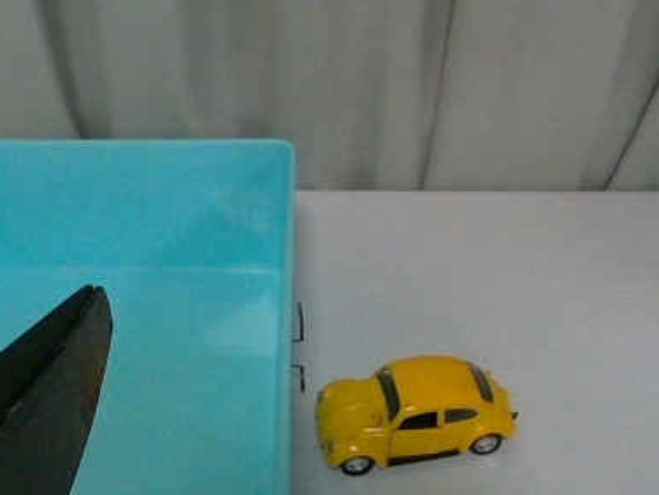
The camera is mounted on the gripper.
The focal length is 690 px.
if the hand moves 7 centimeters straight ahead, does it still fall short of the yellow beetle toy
yes
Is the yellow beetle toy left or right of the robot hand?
right
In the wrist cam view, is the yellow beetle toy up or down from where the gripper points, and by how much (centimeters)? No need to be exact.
down: 22 centimeters
